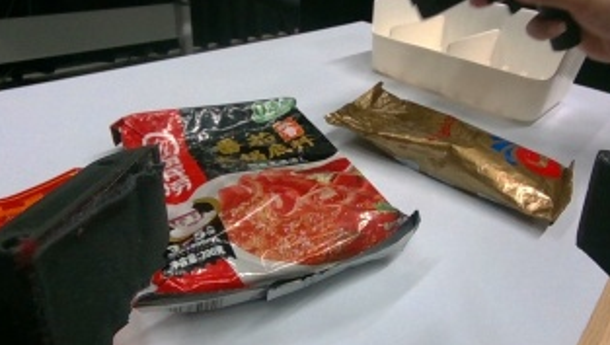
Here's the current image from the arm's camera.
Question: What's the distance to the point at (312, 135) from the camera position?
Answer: 33.5 cm

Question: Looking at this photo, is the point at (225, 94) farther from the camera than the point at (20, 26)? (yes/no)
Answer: no

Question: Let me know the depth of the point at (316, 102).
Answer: 44.8 cm

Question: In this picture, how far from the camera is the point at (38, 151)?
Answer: 34.1 cm

